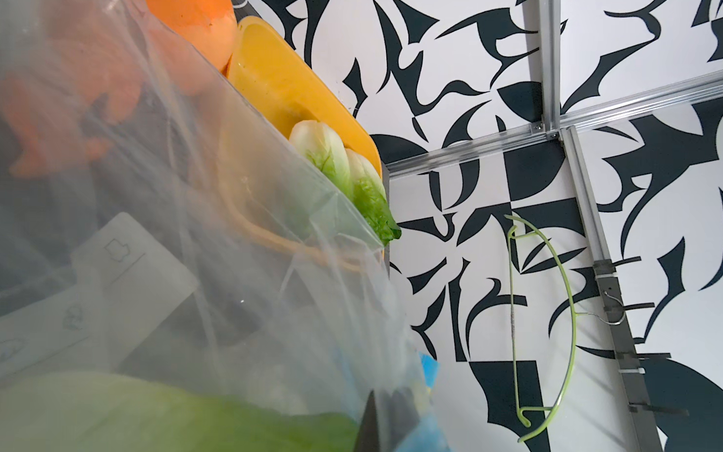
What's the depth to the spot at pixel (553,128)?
28.1 in
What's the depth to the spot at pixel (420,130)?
31.0 in
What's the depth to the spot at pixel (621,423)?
21.1 in
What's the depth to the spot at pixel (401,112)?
28.9 in
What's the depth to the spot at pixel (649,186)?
24.3 in
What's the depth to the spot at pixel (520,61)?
23.7 in
